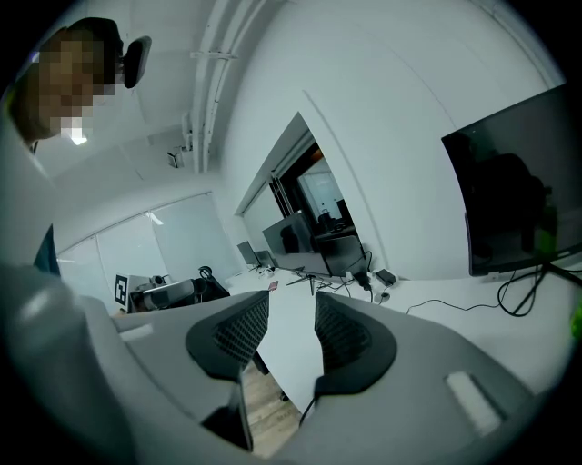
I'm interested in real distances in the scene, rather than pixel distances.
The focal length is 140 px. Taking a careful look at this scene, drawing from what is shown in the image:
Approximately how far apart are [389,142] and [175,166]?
3.064 m

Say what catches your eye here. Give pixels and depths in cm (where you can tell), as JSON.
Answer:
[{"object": "big dark monitor", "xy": [518, 181]}, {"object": "power brick", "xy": [386, 276], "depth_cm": 48.2}]

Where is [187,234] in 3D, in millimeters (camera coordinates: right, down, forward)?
(-1754, 104, 2017)

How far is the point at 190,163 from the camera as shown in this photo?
2.112 meters

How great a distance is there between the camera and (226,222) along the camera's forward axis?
238.2 cm

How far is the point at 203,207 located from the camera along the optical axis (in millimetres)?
2220

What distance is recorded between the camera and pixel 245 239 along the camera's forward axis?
98.68 inches

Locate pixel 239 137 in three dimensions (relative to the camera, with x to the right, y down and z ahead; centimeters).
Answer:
(-58.5, -104.8, 135.0)

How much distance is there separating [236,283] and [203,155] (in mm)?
2104

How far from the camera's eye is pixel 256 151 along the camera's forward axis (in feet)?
3.790

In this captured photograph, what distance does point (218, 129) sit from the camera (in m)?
1.839

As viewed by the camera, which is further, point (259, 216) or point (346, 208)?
point (259, 216)

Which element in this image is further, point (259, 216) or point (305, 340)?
point (259, 216)

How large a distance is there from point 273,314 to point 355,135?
1.011 meters

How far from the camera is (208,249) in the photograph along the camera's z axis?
216.1 cm

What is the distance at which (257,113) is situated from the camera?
3.169 feet

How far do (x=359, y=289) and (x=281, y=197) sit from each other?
3.808 feet

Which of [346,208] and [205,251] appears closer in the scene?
[346,208]
